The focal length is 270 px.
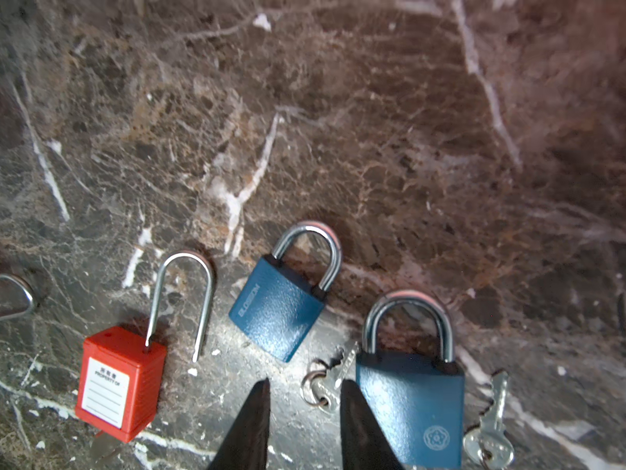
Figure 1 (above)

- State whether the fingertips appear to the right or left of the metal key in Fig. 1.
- Left
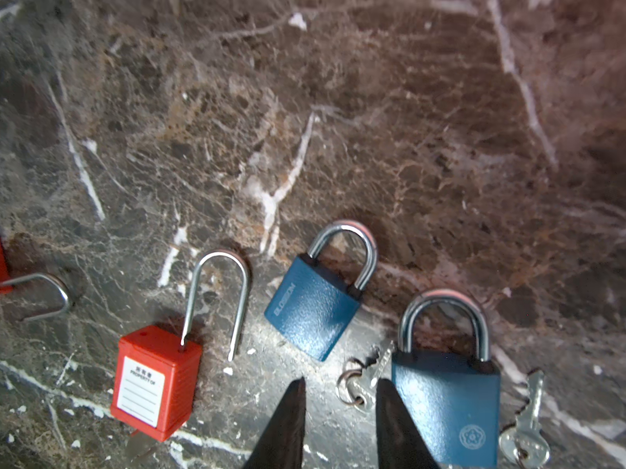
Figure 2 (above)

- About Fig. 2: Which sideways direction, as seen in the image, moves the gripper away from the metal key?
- Left
